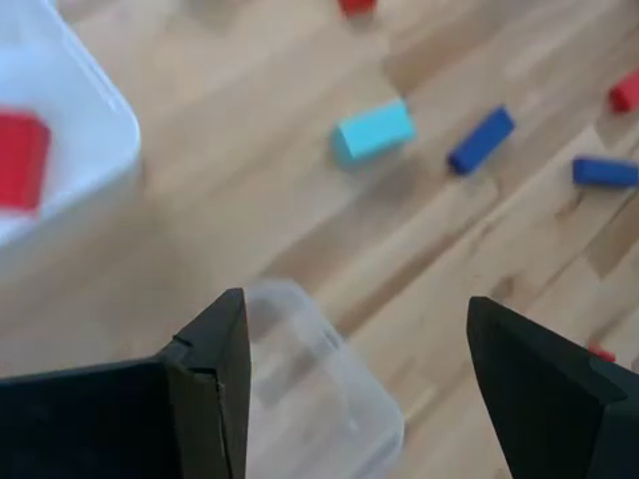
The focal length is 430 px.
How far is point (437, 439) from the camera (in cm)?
36.3
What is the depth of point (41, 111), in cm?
29.0
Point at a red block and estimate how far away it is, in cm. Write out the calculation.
Pixel: (8, 157)
Edges: (0, 210), (16, 111)
Span in pixels = √((16 − 0)² + (210 − 111)²) = 100 px
True span ≈ 6.1 cm
Distance from the camera = focal length × true span ÷ span in pixels = 430 × 6.1 ÷ 100 = 26.2 cm
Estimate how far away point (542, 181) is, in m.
0.42
